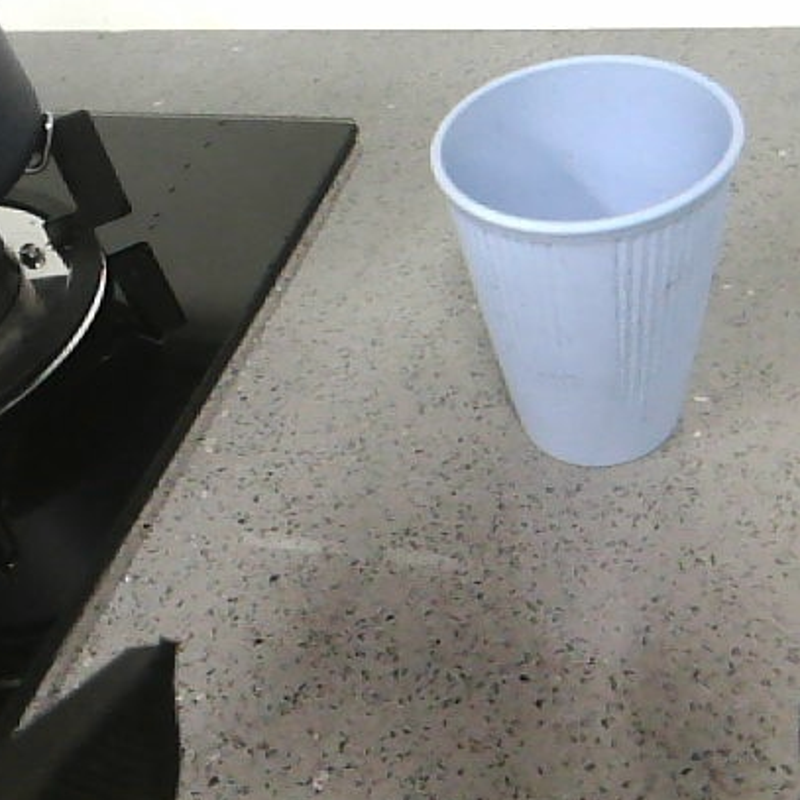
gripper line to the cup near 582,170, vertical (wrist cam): Up by 1.8in.
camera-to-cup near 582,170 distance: 11.8in.
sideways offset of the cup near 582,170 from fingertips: Right by 1.2in.
